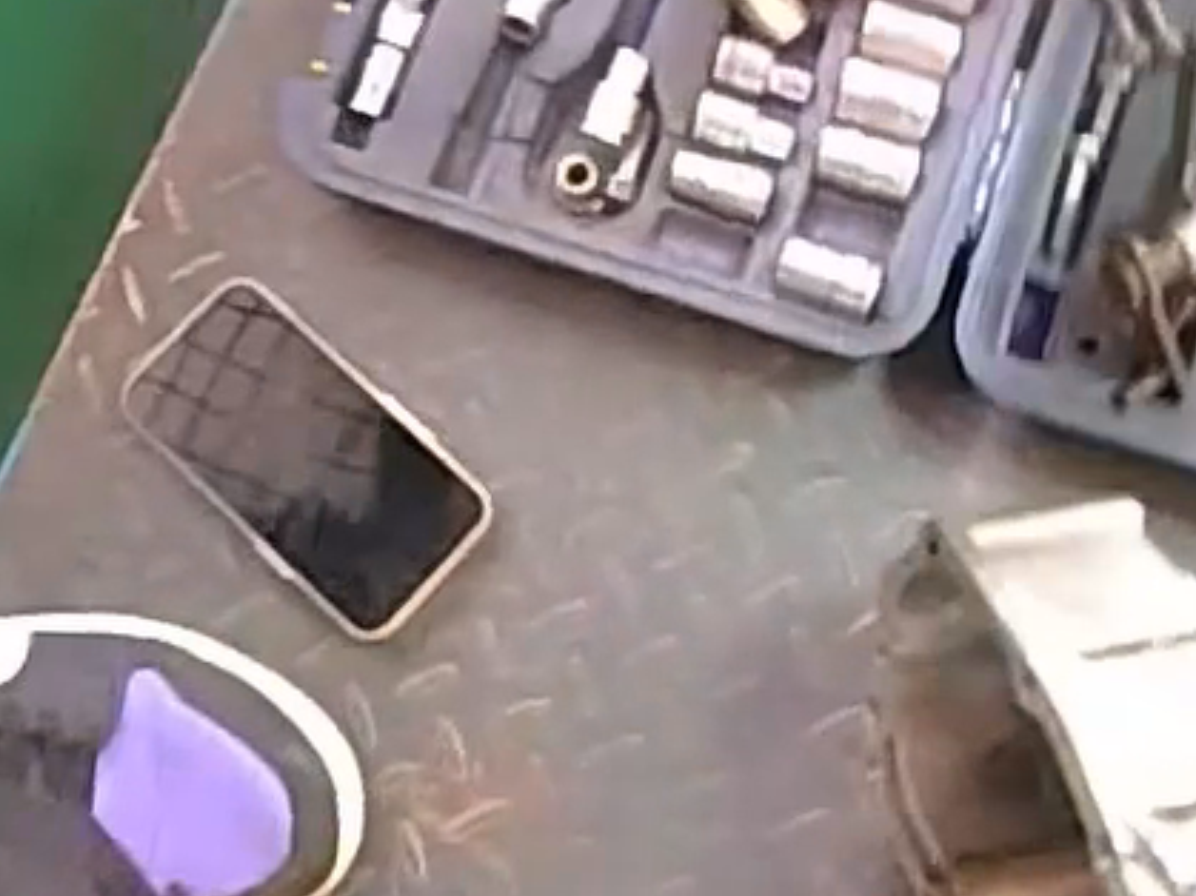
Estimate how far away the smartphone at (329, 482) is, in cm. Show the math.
Opposite edges: (166, 333), (440, 591)
True span across the view ~ 15.0 cm
Apparent span = sqrt((440 - 166)**2 + (591 - 333)**2) = 376 px
Focal length ~ 1710 px
Depth = focal length * true span / apparent span = 1710 * 15.0 / 376 = 68.2 cm
